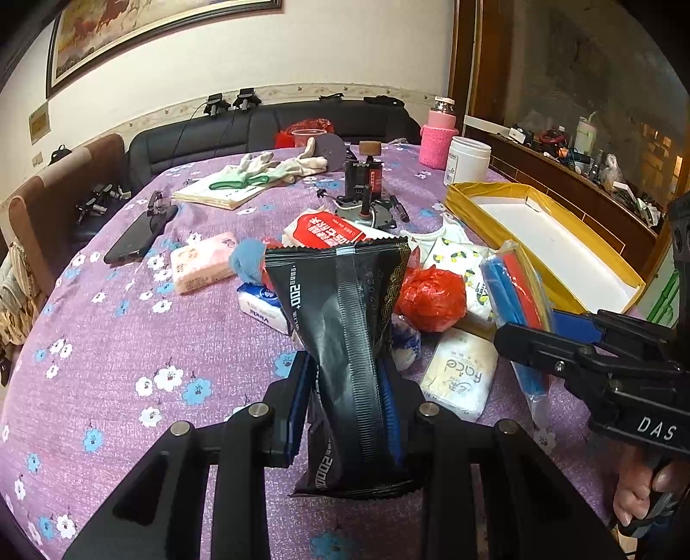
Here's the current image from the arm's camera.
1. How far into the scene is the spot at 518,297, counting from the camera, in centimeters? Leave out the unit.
10.6
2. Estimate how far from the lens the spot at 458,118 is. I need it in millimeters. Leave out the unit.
1327
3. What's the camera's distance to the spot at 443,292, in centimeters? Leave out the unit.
16.4
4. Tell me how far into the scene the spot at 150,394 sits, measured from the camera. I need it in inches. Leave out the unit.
5.9
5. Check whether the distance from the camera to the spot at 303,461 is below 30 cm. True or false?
true
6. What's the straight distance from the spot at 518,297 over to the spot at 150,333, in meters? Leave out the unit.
0.272
